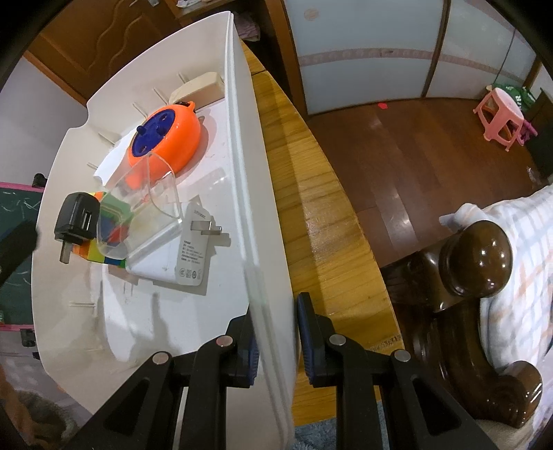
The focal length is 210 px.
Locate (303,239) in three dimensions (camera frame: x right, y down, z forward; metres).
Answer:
(0.016, -0.003, 0.138)

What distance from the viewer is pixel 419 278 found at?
322mm

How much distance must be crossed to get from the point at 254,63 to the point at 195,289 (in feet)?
0.861

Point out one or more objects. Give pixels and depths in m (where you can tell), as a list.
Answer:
- pink stool [501,111]
- white charger [180,256]: 0.119 m
- dark wooden bedpost [474,263]

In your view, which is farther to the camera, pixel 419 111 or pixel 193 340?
pixel 419 111

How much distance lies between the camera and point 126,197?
10.8 cm

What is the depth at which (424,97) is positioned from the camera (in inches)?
31.44

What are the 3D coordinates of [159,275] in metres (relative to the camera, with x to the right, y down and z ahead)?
(-0.076, 0.019, 0.118)

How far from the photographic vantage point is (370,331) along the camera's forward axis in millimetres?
117

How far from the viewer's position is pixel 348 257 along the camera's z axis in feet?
0.425

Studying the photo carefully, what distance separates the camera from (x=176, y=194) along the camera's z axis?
12.6 cm

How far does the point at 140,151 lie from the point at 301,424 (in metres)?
0.252

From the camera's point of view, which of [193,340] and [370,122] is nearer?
[193,340]

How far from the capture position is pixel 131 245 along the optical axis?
121 millimetres

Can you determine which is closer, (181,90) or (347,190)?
(181,90)

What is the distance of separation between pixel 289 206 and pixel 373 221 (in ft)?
2.337

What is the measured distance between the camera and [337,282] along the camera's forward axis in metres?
0.128

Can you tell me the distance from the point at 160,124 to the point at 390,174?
0.879 metres
